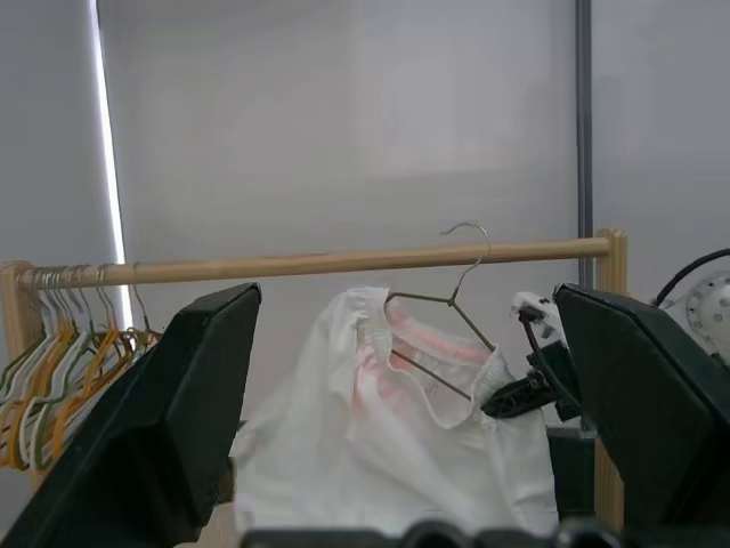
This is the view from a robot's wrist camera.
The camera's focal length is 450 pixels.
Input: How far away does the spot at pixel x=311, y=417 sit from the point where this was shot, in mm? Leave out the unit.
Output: 523
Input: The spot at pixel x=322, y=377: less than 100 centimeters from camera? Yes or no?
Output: Yes.
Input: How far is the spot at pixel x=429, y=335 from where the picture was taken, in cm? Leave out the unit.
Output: 52.6
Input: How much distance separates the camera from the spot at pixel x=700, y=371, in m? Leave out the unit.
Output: 0.067
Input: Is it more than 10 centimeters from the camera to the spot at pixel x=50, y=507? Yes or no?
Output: No.
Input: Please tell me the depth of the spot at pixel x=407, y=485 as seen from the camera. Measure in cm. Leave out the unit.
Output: 48.6
